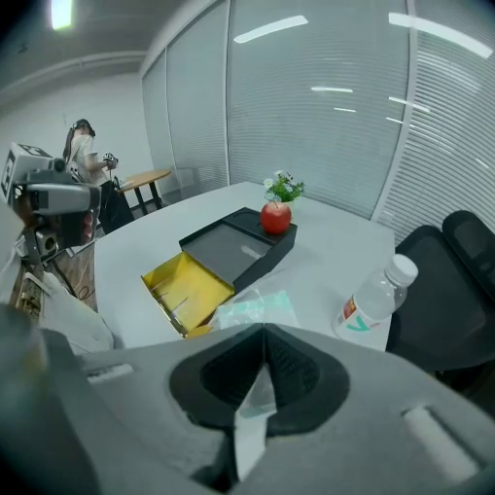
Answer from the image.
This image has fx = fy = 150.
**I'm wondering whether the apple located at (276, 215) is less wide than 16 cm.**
Yep.

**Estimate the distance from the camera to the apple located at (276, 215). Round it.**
34 cm.

